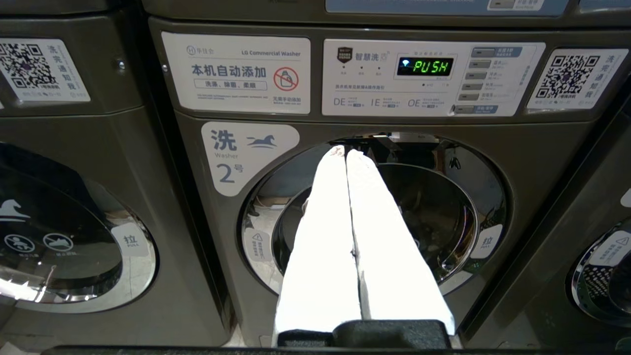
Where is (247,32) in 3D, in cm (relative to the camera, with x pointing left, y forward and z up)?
(8.0, 39.0, 17.8)

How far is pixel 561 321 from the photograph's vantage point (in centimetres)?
80.6

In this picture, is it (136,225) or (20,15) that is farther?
(136,225)

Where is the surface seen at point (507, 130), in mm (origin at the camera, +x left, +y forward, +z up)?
(-290, 482, 75)

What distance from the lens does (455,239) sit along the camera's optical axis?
659 mm

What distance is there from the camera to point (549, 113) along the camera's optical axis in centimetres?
46.9

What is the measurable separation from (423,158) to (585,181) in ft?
1.037

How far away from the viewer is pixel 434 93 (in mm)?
436

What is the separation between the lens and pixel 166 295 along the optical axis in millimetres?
791

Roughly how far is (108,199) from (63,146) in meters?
0.122

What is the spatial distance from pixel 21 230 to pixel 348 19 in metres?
0.740

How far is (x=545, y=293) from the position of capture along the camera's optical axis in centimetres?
75.2

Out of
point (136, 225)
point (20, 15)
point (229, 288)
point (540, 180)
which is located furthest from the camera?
point (229, 288)

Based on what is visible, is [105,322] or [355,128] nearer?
[355,128]

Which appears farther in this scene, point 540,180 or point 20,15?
point 540,180

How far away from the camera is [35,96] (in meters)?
0.454

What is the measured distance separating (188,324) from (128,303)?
0.168 meters

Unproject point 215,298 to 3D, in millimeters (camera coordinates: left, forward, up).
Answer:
(265, 869, -317)

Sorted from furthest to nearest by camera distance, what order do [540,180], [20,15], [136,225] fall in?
[136,225], [540,180], [20,15]

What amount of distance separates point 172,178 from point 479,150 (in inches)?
20.72

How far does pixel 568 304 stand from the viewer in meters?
0.761

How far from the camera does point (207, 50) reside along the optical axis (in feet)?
1.332

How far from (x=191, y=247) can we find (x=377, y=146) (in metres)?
0.473
